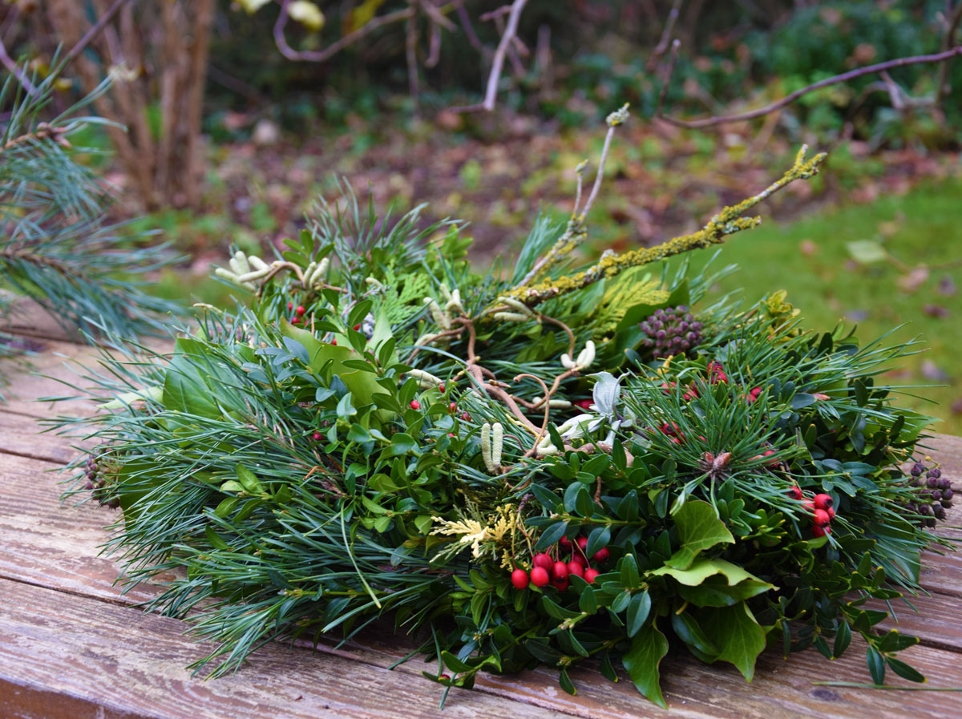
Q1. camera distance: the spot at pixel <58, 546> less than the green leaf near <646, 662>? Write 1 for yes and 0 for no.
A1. 0

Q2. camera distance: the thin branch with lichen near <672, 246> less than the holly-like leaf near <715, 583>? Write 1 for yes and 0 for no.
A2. 0

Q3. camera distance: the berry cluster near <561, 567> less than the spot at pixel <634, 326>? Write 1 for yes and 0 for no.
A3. 1

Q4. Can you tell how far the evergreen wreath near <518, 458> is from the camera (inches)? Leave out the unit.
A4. 20.3

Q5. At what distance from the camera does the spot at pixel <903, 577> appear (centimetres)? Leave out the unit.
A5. 52.1

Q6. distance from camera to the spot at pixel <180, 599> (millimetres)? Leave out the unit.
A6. 526

